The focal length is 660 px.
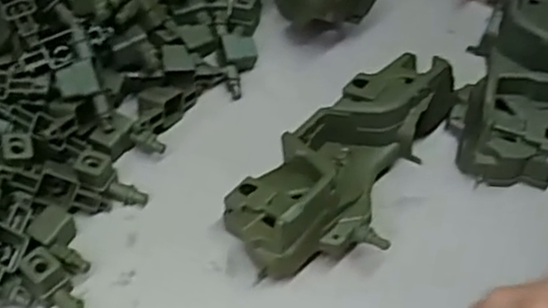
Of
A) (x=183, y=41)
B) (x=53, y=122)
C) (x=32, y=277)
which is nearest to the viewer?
(x=32, y=277)

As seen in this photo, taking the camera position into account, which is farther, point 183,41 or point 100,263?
point 183,41

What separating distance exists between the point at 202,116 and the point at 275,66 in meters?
0.071

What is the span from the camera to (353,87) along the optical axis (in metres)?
0.430

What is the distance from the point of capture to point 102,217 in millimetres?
384

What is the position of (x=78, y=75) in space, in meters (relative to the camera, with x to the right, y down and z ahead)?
(-0.118, -0.047, 0.386)

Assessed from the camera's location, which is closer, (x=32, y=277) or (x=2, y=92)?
(x=32, y=277)

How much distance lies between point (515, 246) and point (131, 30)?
0.891 feet

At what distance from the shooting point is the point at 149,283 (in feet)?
1.163

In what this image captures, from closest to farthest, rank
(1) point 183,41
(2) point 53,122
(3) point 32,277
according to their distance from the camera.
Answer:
(3) point 32,277, (2) point 53,122, (1) point 183,41

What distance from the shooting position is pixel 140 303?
0.345m

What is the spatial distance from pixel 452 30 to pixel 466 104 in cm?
10.2

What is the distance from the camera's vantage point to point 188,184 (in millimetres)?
410

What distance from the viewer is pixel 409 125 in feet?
1.333

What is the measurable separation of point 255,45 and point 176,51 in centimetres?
6.2

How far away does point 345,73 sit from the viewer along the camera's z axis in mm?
499

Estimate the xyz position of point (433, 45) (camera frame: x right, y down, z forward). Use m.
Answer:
(0.117, -0.082, 0.519)

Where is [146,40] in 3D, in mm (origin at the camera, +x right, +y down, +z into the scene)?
(-85, -75, 432)

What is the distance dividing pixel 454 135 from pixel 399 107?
0.064 m

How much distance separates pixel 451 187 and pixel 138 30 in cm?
22.4

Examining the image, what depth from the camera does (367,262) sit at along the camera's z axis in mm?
378

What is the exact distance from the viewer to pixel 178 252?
37.3cm
